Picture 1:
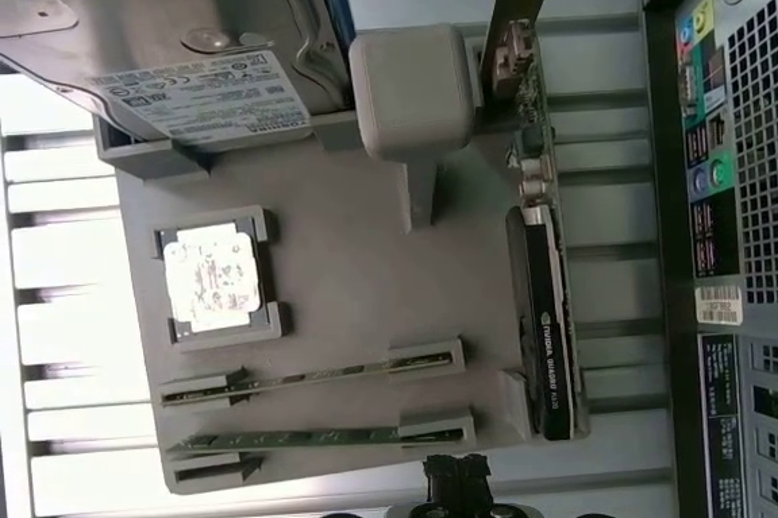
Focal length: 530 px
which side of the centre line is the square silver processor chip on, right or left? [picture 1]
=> Left
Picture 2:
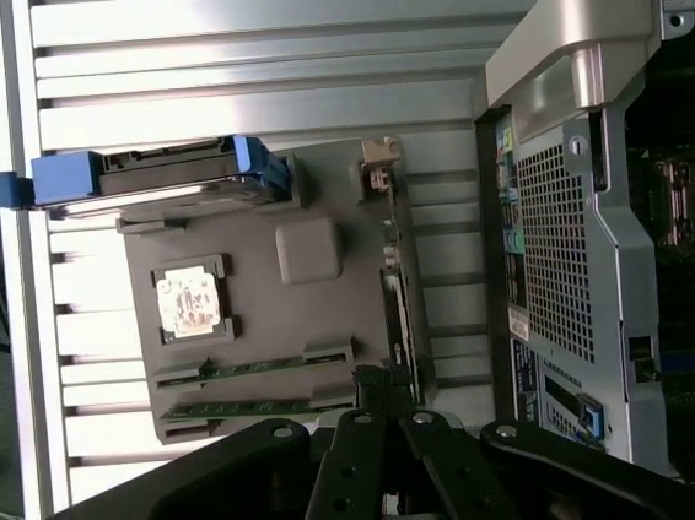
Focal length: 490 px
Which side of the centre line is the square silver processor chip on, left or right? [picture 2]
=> Left
